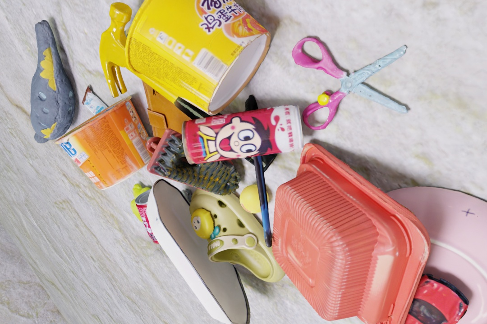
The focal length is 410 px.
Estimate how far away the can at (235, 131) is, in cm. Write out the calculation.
Edges: (182, 143), (301, 126)
Physical size across the line of sight ≈ 13.9 cm
Size in pixels = √((301 - 182)² + (143 - 126)²) = 120 px
Distance = focal length · physical size / size in pixels = 410 · 13.9 / 120 = 47.5 cm
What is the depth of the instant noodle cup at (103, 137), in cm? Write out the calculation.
Edges: (55, 142), (131, 96)
Physical size across the line of sight ≈ 15.4 cm
Size in pixels = √((131 - 55)² + (142 - 96)²) = 89 px
Distance = focal length · physical size / size in pixels = 410 · 15.4 / 89 = 70.9 cm
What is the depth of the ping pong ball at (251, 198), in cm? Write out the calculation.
Edges: (253, 184), (253, 213)
Physical size across the line of sight ≈ 4.1 cm
Size in pixels = 213 - 184 = 29 px
Distance = focal length · physical size / size in pixels = 410 · 4.1 / 29 = 58.0 cm
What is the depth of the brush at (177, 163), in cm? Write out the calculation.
Edges: (154, 151), (237, 188)
Physical size across the line of sight ≈ 12.7 cm
Size in pixels = √((237 - 154)² + (188 - 151)²) = 91 px
Distance = focal length · physical size / size in pixels = 410 · 12.7 / 91 = 57.2 cm
